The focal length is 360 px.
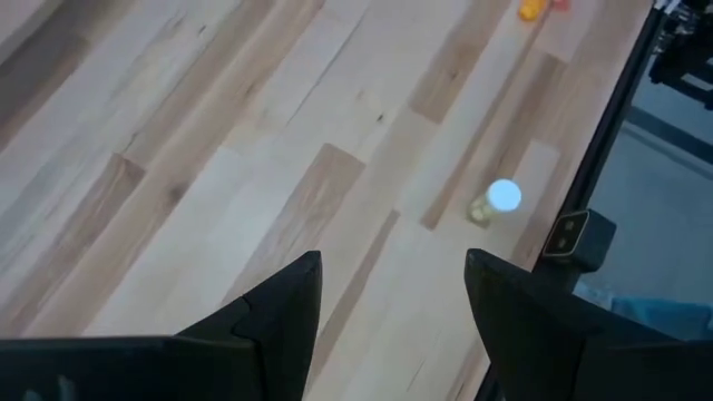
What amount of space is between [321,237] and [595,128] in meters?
0.306

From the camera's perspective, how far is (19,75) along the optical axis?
367mm

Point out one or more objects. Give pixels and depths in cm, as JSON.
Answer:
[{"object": "bottle", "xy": [498, 201], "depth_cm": 28.8}]

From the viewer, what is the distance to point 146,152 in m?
0.354

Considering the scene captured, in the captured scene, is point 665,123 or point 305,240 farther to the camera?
point 665,123

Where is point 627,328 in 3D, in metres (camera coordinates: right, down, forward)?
(0.046, 0.021, 0.061)

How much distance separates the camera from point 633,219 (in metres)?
1.237

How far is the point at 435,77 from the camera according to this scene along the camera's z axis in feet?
1.259

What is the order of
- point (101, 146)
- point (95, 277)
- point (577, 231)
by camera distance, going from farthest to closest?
point (101, 146), point (95, 277), point (577, 231)

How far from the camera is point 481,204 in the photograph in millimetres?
343

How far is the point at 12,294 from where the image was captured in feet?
1.044

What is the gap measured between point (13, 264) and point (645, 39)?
68.3cm

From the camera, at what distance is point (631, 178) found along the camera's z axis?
4.179 ft

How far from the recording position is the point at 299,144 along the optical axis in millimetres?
361

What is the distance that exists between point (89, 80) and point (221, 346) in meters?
0.440

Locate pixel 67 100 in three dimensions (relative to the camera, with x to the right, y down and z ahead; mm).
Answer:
(-298, -105, 363)

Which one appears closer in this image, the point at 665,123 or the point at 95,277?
the point at 95,277
